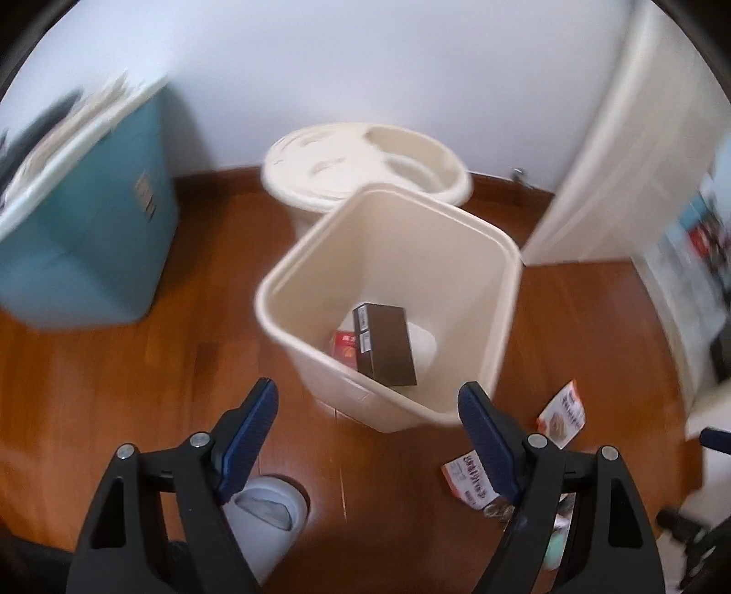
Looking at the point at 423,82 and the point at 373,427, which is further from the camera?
the point at 423,82

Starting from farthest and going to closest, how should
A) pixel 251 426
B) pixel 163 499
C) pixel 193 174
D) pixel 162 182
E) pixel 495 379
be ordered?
pixel 193 174, pixel 162 182, pixel 163 499, pixel 495 379, pixel 251 426

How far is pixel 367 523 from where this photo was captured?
1.069ft

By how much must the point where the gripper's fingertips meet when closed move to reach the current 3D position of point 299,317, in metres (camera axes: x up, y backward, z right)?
(0.025, -0.164, -0.069)

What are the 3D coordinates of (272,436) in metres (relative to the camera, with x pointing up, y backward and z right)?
(-0.195, -0.381, -0.140)

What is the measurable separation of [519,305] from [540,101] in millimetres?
536

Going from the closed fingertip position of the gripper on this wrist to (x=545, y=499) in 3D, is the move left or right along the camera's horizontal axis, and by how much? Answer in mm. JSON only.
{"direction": "right", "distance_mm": 44}

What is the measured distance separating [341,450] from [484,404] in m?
0.352

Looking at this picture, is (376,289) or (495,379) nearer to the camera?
(495,379)

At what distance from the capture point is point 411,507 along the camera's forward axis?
1.126ft

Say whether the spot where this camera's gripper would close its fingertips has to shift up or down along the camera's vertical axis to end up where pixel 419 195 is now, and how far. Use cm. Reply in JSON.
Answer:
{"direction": "up", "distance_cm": 16.9}

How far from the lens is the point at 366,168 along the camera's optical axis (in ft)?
1.378

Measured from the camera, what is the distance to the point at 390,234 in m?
0.363

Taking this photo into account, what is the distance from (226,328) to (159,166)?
38.7cm

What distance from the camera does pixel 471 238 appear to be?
1.020 ft

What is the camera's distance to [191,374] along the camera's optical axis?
16.06 inches

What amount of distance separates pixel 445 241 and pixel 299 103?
1.490 feet

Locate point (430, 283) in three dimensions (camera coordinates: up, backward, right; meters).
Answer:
(0.037, -0.399, 0.096)

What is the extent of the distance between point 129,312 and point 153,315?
5.5cm

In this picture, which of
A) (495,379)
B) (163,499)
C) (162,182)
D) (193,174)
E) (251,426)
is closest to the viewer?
(251,426)

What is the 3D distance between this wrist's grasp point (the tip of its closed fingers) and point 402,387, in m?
0.320

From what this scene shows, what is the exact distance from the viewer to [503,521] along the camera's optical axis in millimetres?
328

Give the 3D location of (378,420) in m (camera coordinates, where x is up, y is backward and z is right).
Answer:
(-0.139, -0.330, 0.018)

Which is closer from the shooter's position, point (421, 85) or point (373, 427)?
point (373, 427)

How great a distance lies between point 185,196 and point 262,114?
0.317 m

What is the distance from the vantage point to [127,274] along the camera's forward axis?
369mm

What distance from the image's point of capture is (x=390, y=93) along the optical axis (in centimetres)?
47.6
